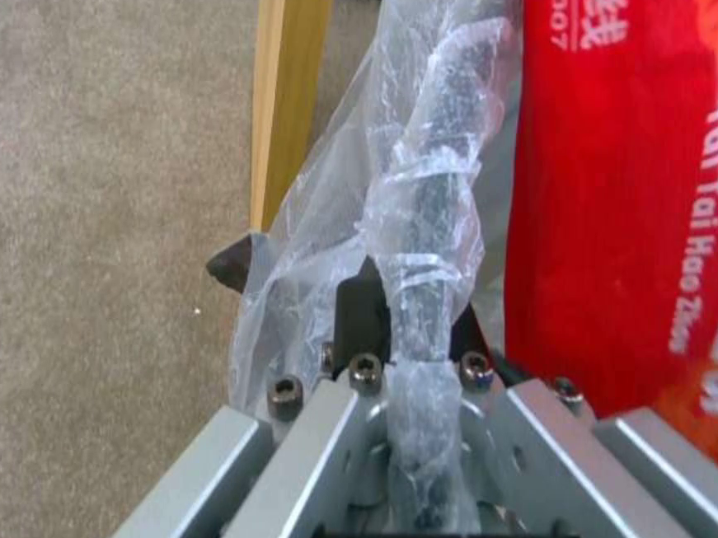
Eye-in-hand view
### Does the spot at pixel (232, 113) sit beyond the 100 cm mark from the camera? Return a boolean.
False

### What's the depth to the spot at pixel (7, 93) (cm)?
Around 48.0 cm.

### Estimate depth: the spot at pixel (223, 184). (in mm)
About 515 mm from the camera.

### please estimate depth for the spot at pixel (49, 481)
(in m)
Looks like 0.329 m.

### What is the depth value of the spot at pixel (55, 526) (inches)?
12.5 in.

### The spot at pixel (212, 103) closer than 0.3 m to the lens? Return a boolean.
False

